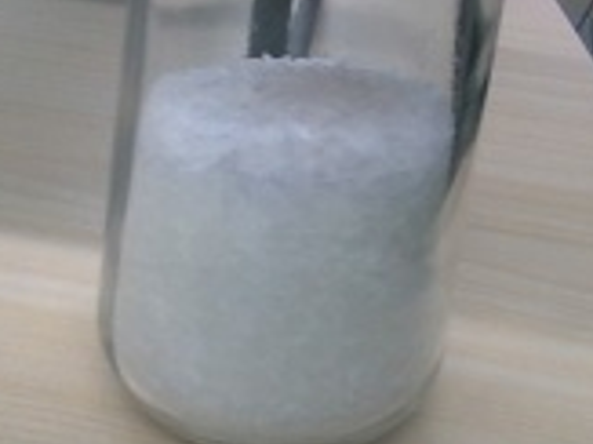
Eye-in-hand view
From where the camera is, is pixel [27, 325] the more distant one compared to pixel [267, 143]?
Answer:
yes
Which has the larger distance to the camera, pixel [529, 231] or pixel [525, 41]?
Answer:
pixel [525, 41]
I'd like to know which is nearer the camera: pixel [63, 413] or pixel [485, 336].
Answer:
pixel [63, 413]
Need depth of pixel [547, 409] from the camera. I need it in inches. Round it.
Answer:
6 inches
